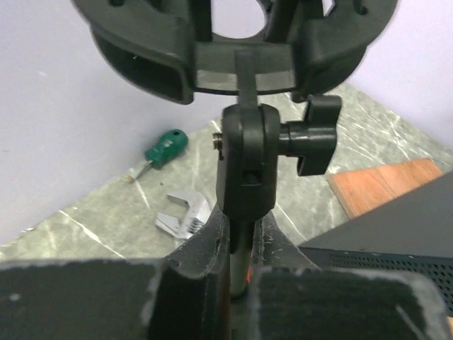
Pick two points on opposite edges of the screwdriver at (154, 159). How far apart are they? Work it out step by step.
Physical size ~ 9.2 cm
Edges: (131, 182), (183, 132)
Size in pixels = sqrt((183 - 131)**2 + (182 - 132)**2) = 72 px
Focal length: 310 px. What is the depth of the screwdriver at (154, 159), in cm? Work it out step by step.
Depth = focal length * physical size / size in pixels = 310 * 9.2 / 72 = 39.6 cm
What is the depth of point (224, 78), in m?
0.10
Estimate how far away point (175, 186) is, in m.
0.39
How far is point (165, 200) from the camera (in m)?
0.38
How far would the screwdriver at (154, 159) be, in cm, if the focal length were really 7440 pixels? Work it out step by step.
Depth = focal length * physical size / size in pixels = 7440 * 9.2 / 72 = 950.7 cm
